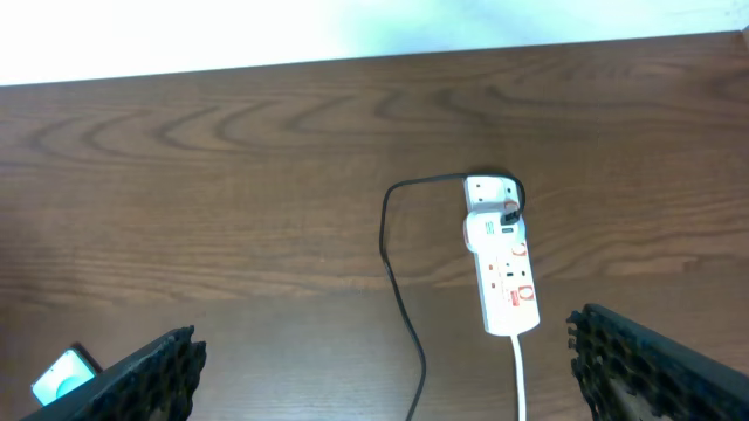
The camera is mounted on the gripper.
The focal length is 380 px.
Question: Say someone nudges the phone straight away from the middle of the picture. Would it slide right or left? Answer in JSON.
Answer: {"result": "left"}

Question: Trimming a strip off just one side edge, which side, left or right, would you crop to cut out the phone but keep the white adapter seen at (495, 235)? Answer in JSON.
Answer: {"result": "left"}

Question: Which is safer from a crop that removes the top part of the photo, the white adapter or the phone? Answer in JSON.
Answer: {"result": "the phone"}

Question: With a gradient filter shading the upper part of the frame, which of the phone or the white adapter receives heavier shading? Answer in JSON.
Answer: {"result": "the white adapter"}

